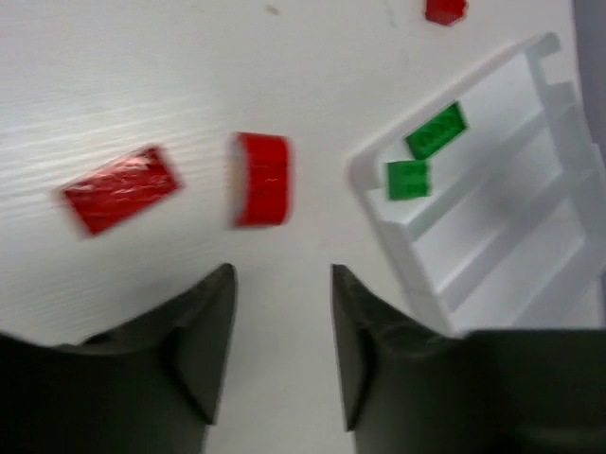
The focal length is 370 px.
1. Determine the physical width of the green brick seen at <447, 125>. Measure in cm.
2.7 centimetres
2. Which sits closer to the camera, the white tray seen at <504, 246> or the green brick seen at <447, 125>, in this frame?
the green brick
